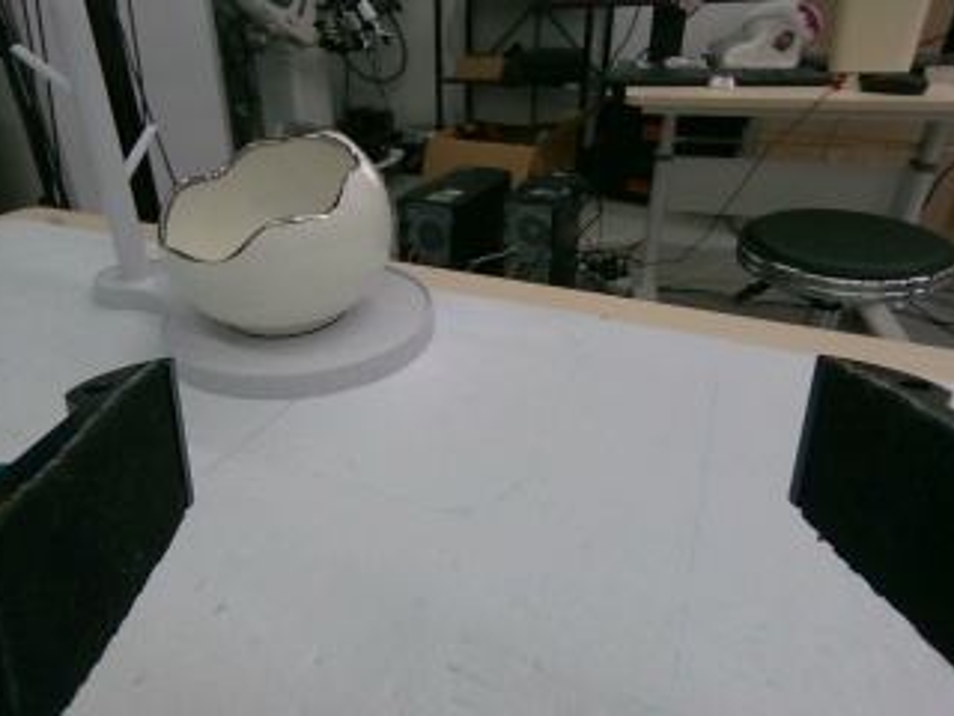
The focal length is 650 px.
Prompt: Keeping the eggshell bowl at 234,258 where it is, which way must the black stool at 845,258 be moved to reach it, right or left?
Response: left

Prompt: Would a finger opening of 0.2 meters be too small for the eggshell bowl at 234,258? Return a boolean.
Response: false

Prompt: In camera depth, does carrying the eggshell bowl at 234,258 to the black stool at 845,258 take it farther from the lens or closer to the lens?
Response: farther

